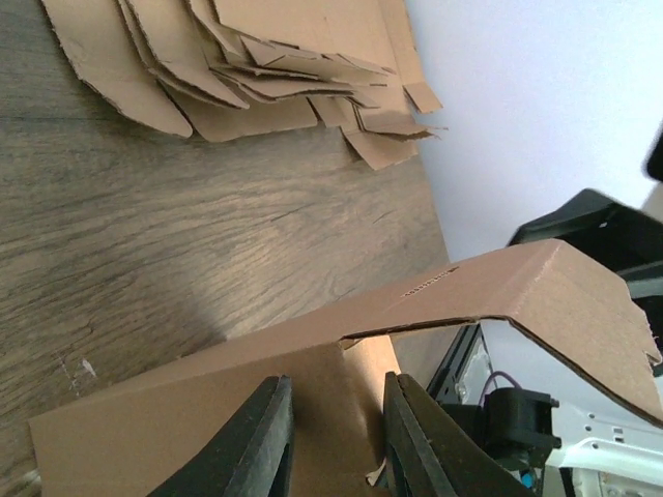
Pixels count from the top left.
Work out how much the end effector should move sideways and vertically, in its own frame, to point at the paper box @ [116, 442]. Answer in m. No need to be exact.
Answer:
Left by 0.09 m, down by 0.06 m.
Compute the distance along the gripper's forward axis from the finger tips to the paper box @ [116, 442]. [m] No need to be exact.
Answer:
0.04 m.
